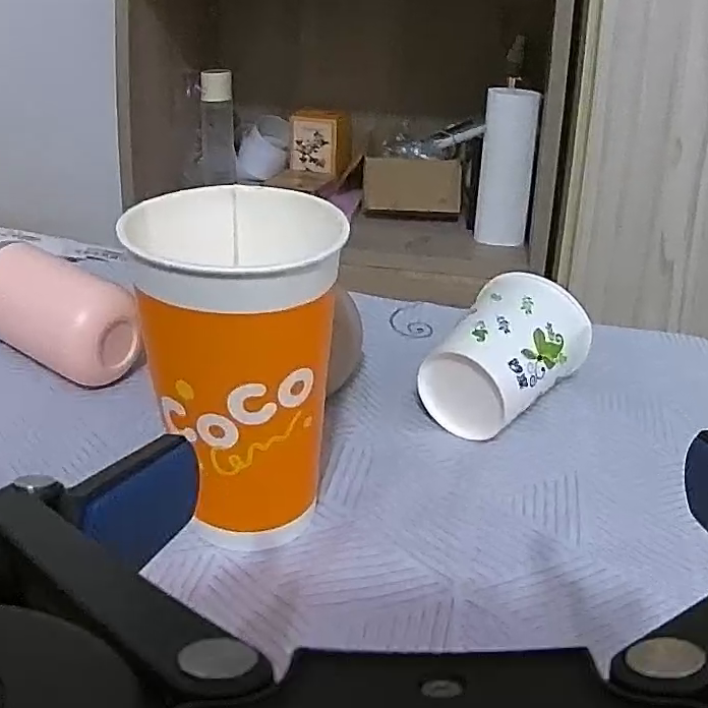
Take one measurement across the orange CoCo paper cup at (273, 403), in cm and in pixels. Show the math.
True size ≈ 14.3 cm
Opposite edges: (222, 186), (303, 526)
Size in the image = sqrt((303 - 222)^2 + (526 - 186)^2) = 350 px
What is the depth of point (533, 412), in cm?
40.6
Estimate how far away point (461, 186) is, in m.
0.890
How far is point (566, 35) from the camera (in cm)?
69.6
